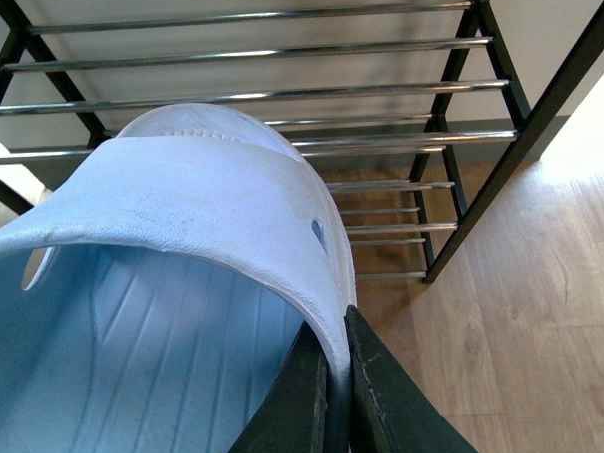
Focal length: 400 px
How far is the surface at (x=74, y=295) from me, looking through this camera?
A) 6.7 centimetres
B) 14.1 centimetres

B

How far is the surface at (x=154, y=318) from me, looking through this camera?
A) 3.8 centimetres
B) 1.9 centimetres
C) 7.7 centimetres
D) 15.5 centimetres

D

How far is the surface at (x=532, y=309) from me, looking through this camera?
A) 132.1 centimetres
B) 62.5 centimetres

B

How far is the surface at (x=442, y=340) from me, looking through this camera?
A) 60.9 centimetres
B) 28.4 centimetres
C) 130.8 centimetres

A

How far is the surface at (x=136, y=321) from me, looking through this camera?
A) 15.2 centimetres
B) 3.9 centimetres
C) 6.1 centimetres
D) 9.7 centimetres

A

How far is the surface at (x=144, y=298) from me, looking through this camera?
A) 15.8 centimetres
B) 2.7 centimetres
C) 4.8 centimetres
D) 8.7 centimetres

A

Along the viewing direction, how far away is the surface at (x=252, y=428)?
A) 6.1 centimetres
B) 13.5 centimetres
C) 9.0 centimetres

A

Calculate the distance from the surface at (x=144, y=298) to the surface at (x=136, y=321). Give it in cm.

1.0 centimetres.

